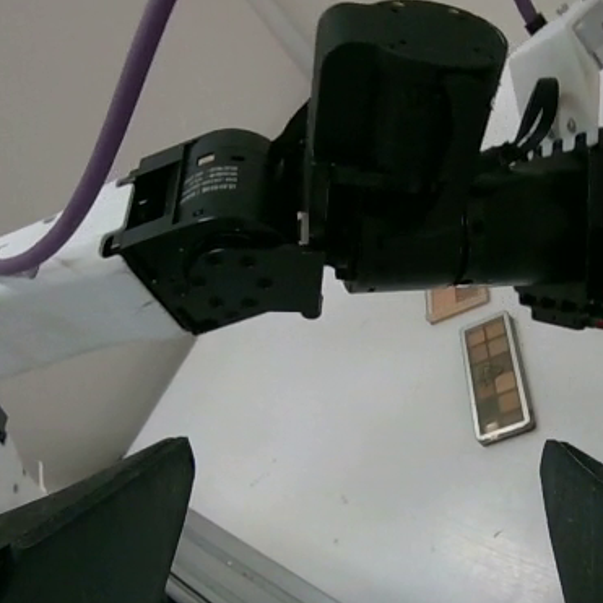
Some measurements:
Going by the picture, should the ribbed black housing be shifted left or right to make it more off-centre? right
With one ping from a sonar on the camera, would it pick up the echo off the brown palette after the one off the ribbed black housing? yes
With depth measured from the camera, does `depth(the brown palette) < depth(the ribbed black housing)` hold? no
